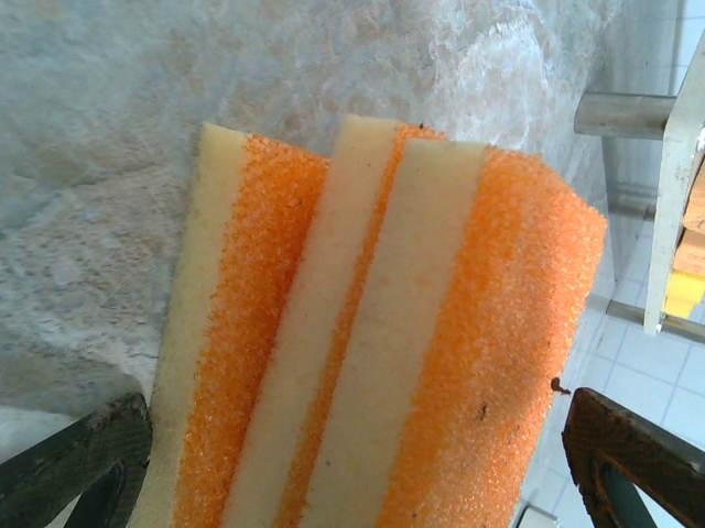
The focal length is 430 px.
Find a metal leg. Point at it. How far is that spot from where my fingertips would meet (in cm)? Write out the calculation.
Where the fingertips would meet: pixel (357, 414), depth ~ 9.6 cm
Metal leg: pixel (606, 114), depth ~ 25.7 cm
Ahead = object depth - fingertip depth = 25.7 - 9.6 = 16.1 cm
Right of the fingertips ~ 15.2 cm
Down from the fingertips ~ -12.4 cm
Straight-line distance = sqrt(ahead**2 + right**2 + down**2) = sqrt(16.1**2 + 15.2**2 + (-12.4)**2) = 25.4 cm
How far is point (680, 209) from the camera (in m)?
0.29
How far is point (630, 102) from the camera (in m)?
0.25
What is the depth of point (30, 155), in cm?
6.8
